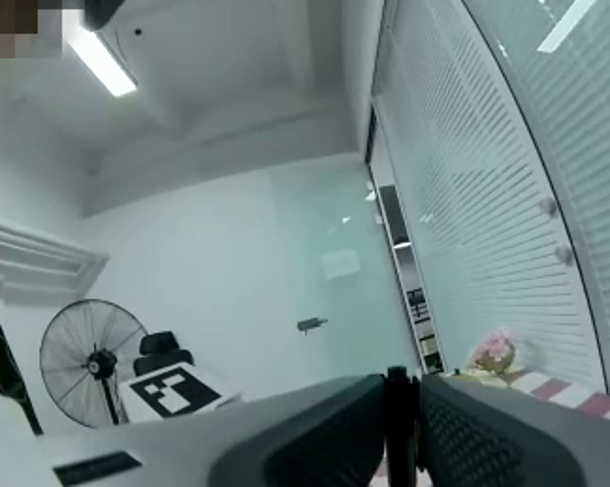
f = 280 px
So how far away from us is the spot at pixel column 347, row 76 in this picture?
(a) 31.3 feet (b) 16.2 feet (c) 4.4 feet (d) 8.4 feet
d
Give the depth of the spot at pixel column 258, row 305 relative to the camera.
(a) 4.7 feet (b) 2.8 feet (c) 7.9 feet (d) 1.6 feet
c
the spot at pixel column 492, row 190 further than 0.8 feet from cam
(a) Yes (b) No
a
Range to the spot at pixel column 309, row 172?
(a) 8.7 feet (b) 17.4 feet
a
the depth at the spot at pixel column 415, row 125?
(a) 5.4 feet (b) 3.6 feet
b
Depth to the spot at pixel column 405, row 164, please.
(a) 15.9 feet (b) 6.8 feet (c) 4.4 feet (d) 10.4 feet
c
From the camera's point of view, is the spot at pixel column 285, row 266 more than 4 feet away?
(a) Yes (b) No
a
